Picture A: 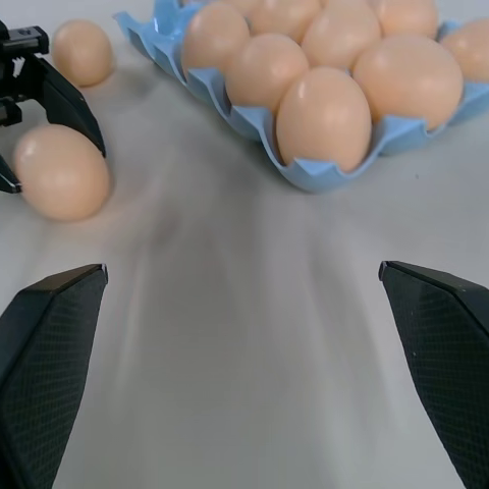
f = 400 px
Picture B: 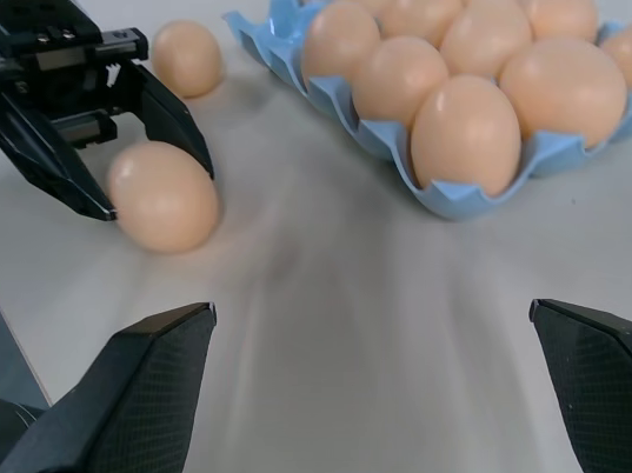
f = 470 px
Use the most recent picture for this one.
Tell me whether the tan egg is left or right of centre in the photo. Left
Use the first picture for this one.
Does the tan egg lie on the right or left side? Left
